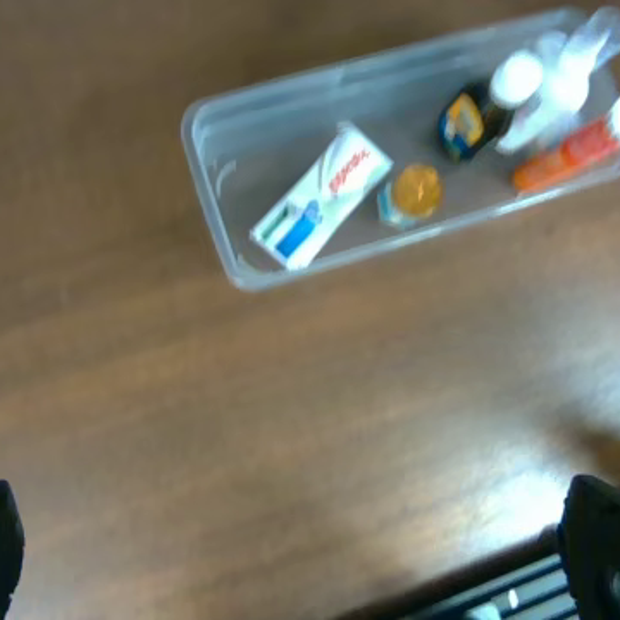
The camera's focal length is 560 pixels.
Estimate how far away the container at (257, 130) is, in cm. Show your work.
Real size ≈ 15.8 cm
Edge pixels: (378, 54), (433, 237)
Apparent size = √((433 − 378)² + (237 − 54)²) = 191 px
Distance = focal length × real size / apparent size = 560 × 15.8 / 191 = 46.3 cm
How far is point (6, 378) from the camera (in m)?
0.438
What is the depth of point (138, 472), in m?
0.446
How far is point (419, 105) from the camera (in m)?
0.489
